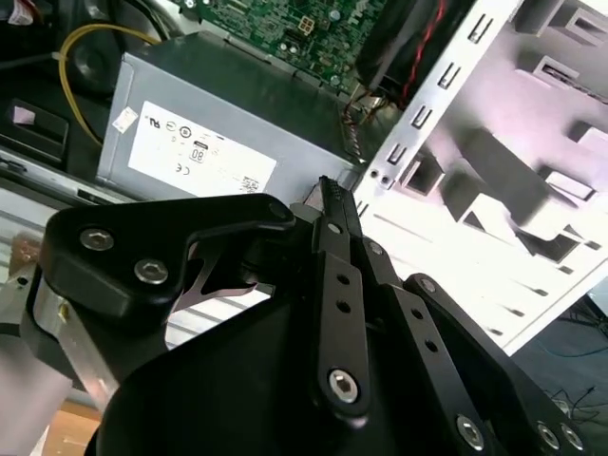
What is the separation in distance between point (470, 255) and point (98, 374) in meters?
0.432

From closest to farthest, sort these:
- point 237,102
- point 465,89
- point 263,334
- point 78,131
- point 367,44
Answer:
point 263,334
point 237,102
point 367,44
point 78,131
point 465,89

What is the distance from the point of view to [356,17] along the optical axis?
0.300m

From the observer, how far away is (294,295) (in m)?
0.094

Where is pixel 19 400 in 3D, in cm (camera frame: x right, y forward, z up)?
(-28.1, 36.9, -17.4)

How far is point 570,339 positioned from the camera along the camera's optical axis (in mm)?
1675

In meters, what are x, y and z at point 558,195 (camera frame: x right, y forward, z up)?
(0.166, 0.241, 0.019)

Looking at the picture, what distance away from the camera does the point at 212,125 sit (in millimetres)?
208

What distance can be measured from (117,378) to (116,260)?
2.2 centimetres

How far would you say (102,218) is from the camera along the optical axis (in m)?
0.082

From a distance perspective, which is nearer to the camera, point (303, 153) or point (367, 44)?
point (303, 153)

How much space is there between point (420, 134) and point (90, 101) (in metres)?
0.303

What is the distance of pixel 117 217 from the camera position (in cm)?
8.5

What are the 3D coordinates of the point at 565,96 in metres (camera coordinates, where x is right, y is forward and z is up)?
(0.234, 0.331, 0.114)

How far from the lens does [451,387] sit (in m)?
0.075

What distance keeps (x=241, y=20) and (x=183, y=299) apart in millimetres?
281

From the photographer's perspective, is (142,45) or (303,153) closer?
(303,153)

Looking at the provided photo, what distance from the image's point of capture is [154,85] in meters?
0.197

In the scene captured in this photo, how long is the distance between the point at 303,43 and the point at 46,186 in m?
0.220

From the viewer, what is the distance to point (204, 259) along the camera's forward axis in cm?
10.0

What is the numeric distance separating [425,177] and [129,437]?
1.130ft

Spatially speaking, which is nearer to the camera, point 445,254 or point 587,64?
point 587,64

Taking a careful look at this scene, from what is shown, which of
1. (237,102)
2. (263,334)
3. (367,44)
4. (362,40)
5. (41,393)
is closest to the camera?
(263,334)
